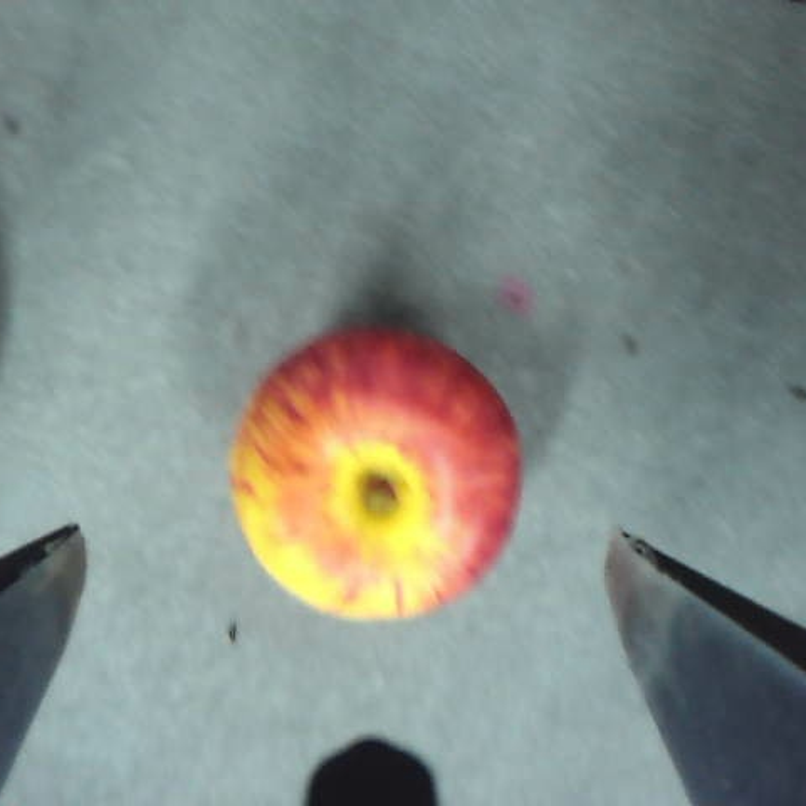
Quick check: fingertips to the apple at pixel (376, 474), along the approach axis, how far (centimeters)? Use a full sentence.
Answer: The gripper's remaining advance to be level with the apple at pixel (376, 474) is 4 centimeters.
